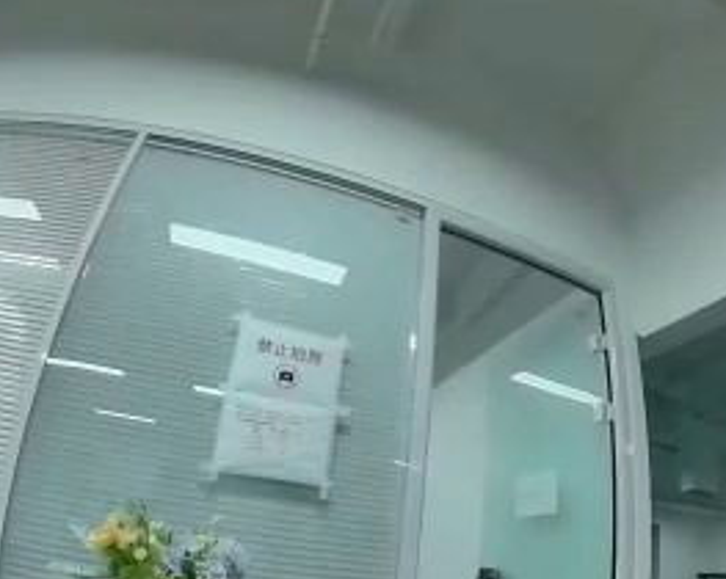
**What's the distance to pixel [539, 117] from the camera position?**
Looks like 234 centimeters.

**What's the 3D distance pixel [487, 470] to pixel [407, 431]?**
I'd say 123 centimeters.

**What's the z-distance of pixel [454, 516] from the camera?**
204 centimeters from the camera.

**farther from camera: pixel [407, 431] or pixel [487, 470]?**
Farther: pixel [487, 470]

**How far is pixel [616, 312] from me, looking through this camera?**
The depth is 176 centimeters.

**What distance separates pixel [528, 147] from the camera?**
Roughly 214 centimeters from the viewpoint.

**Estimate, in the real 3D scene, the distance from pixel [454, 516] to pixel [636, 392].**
Straight line: 118 centimeters.

